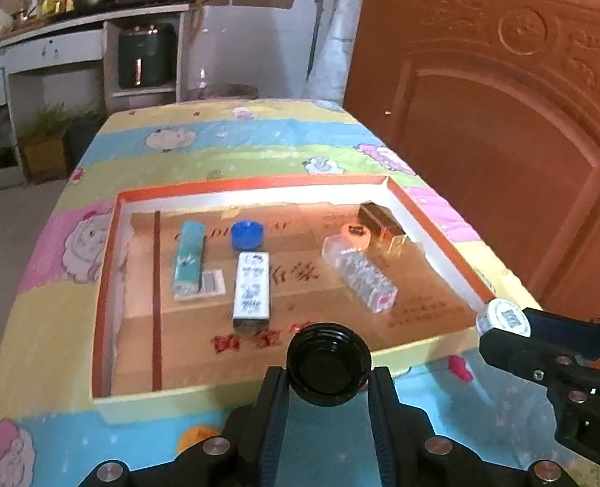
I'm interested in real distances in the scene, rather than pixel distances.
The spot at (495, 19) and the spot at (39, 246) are 74.1 cm apart.
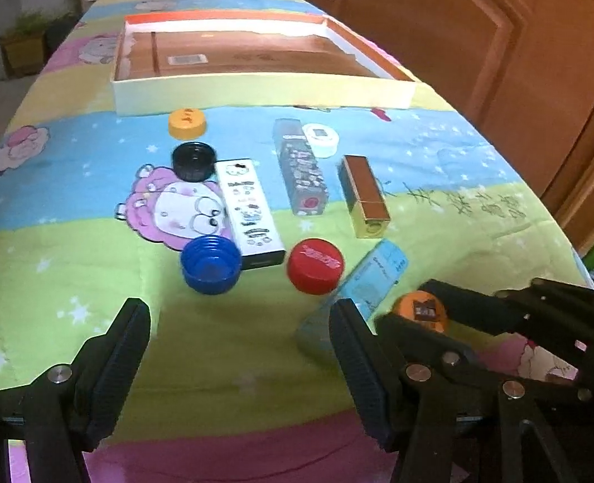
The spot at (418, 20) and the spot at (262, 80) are 56.6 cm apart.
